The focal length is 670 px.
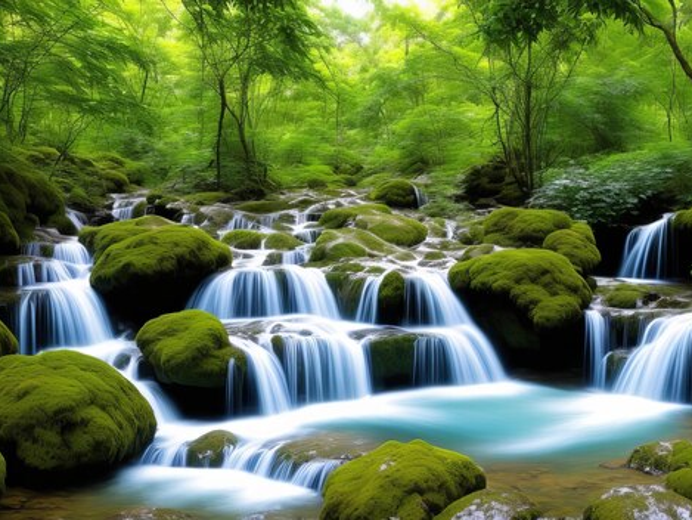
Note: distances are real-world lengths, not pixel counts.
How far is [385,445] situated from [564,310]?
4.80 meters

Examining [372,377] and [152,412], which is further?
[372,377]

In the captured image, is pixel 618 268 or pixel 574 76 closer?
pixel 618 268

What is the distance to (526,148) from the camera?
48.6 ft

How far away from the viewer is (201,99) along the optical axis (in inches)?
721

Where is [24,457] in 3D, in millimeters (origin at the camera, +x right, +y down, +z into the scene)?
(-2575, 1582, 5553)

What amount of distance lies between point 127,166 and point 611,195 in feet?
44.9

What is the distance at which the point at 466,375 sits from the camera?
29.4 ft

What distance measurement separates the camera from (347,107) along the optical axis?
72.5 ft

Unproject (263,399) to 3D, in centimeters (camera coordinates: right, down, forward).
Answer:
(-94, 160, 775)

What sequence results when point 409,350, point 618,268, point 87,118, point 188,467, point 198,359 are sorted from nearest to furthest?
point 188,467 < point 198,359 < point 409,350 < point 618,268 < point 87,118

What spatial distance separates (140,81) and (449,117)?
10.5 metres

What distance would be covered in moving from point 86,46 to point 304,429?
26.4ft

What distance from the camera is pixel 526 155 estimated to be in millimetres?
14944

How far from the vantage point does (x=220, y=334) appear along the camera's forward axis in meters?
7.92

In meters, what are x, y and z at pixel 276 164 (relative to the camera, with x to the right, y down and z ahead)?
(-2.00, -2.76, 19.59)

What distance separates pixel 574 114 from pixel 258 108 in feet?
26.7

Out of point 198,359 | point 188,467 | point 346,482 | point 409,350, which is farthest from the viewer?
point 409,350

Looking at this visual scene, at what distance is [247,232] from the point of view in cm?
1330

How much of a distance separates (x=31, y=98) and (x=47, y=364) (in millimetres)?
8762

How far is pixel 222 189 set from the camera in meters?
17.4

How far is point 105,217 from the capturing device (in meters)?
15.1
